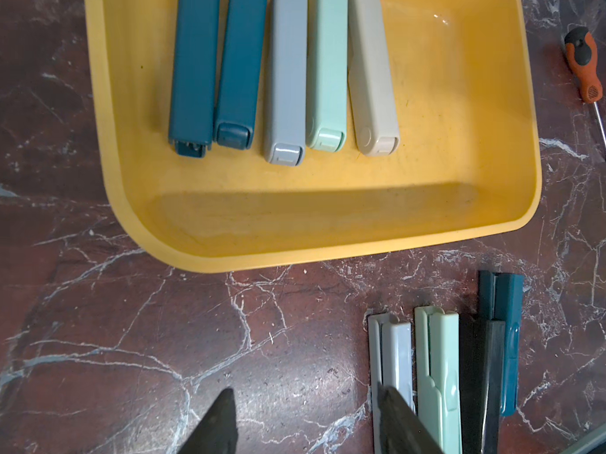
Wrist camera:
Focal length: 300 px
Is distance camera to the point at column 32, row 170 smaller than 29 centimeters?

Yes.

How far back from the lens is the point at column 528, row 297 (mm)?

373

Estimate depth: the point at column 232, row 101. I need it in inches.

8.2

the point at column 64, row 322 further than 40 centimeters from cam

No.

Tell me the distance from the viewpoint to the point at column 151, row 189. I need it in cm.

21.0

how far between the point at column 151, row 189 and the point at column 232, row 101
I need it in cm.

8.1

